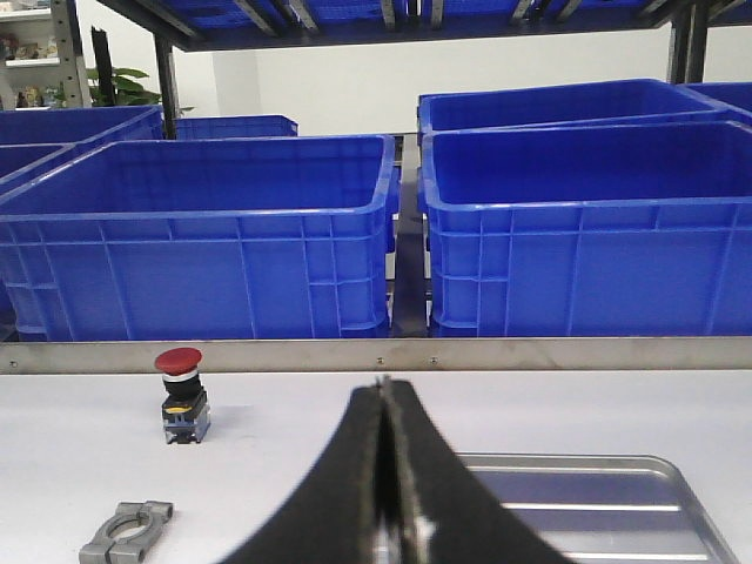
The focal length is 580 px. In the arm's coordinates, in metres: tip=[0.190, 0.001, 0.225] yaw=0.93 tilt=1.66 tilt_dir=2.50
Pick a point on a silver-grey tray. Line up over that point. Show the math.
Silver-grey tray: at (615, 510)
Spot straight below the gripper: below the picture
Gap right in the picture: about 0.144 m
Gap up in the picture: about 0.237 m
Picture right, in the arm's axes = (cos(yaw), sin(yaw)) = (cos(0.93), sin(0.93)) = (0.598, 0.802)
Picture up, in the arm's axes = (-sin(yaw), cos(yaw)) = (-0.802, 0.598)
Move = gap right * picture right + gap up * picture up = 0.144 * (0.598, 0.802) + 0.237 * (-0.802, 0.598) = (-0.104, 0.257) m
Target = tip + move = (0.190, 0.001) + (-0.104, 0.257) = (0.086, 0.258) m
Distance to move = sqrt((-0.104)^2 + 0.257^2) = 0.277 m
Lined up before moving (within 0.02 m)? 0.277 >= 0.02, so no
